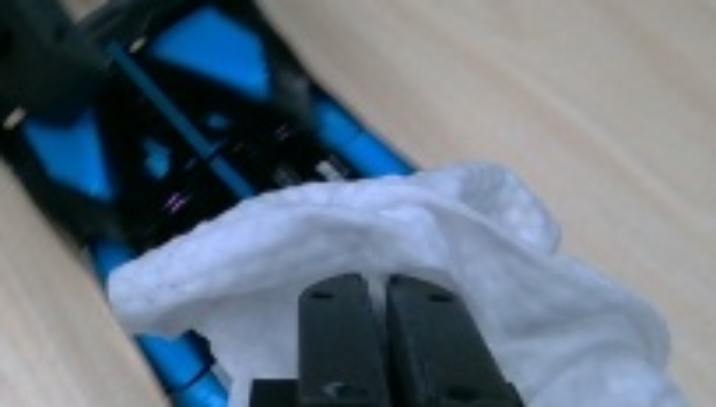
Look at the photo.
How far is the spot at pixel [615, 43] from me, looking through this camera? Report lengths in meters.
0.223
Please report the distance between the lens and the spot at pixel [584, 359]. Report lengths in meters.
0.100
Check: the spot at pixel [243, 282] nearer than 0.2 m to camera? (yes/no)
Yes
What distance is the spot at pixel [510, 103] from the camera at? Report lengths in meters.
0.208
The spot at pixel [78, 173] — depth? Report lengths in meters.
0.157
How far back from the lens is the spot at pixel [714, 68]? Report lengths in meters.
0.216
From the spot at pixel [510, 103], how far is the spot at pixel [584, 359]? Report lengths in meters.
0.117
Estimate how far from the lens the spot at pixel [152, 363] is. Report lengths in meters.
0.124
